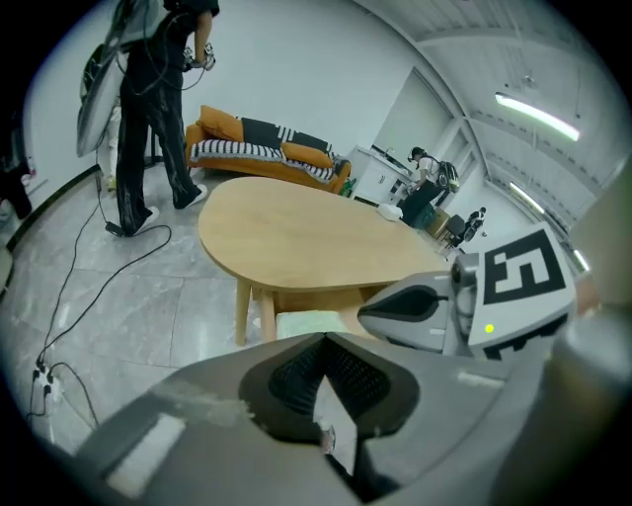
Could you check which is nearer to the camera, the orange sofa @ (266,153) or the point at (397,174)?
The orange sofa @ (266,153)
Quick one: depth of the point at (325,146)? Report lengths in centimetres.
Roughly 172.5 centimetres
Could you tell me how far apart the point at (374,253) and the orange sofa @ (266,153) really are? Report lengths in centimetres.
Roughly 140.5 centimetres
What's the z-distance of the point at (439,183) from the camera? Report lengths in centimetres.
Roughly 148.1 centimetres
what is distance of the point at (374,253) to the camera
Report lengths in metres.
Roughly 0.413 metres
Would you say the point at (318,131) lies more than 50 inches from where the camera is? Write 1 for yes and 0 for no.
1
